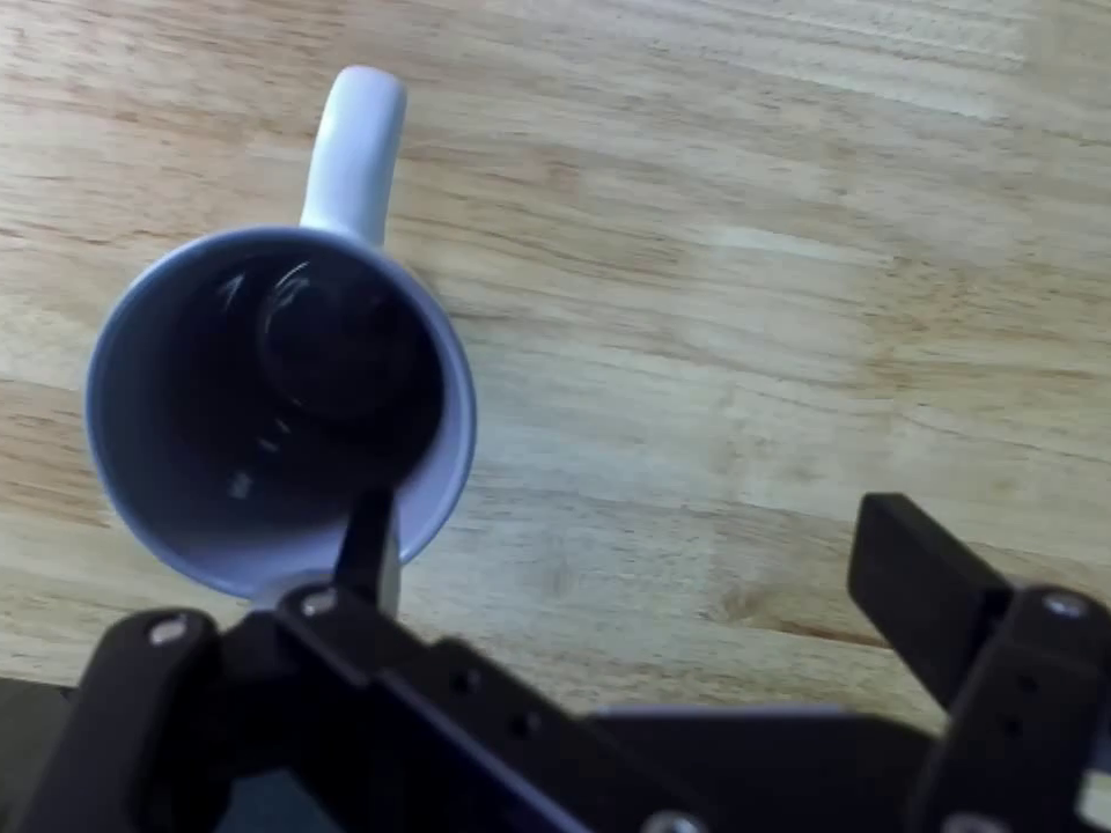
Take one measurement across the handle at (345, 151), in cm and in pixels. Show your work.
True size ≈ 1.9 cm
Endpoints: (314, 146), (395, 160)
Size in the image = √((395 - 314)² + (160 - 146)²) = 82 px
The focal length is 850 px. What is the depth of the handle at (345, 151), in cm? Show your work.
Depth = focal length × true size / size in the image = 850 × 1.9 / 82 = 19.7 cm
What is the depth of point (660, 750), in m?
0.09
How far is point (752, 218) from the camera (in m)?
0.30
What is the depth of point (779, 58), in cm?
28.9
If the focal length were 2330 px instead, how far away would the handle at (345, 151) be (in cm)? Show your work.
Depth = focal length × true size / size in the image = 2330 × 1.9 / 82 = 54.0 cm
